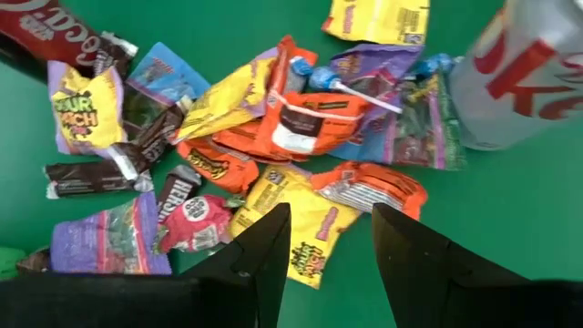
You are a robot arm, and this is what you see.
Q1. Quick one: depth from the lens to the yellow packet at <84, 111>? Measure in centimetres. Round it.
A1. 22

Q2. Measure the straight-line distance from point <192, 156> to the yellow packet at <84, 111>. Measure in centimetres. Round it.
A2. 9

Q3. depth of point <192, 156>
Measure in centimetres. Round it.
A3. 21

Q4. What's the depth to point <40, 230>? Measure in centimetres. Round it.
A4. 24

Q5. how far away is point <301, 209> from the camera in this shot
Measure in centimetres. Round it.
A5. 20

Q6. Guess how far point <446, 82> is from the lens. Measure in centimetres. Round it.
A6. 20

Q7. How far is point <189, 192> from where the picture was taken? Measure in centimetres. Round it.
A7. 22

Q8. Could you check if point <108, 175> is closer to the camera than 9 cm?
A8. Nope

